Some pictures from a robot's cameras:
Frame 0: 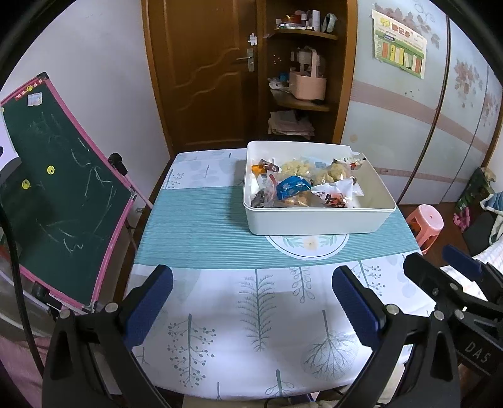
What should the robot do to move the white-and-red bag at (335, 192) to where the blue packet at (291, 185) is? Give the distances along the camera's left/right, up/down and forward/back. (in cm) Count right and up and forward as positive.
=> (-9.0, +1.3, +1.6)
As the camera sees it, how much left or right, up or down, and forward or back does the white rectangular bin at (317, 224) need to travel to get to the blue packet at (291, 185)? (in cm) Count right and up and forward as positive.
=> (-4.4, +7.5, +3.3)
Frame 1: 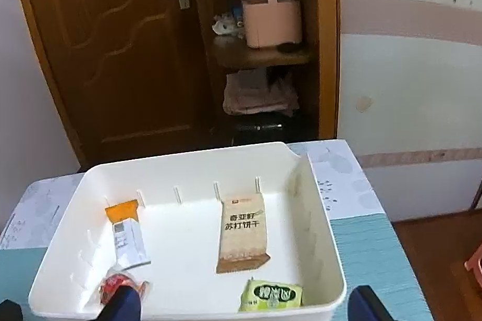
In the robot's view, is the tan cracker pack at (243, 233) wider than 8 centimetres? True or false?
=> False
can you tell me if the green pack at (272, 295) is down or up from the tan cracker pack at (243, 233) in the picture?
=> down
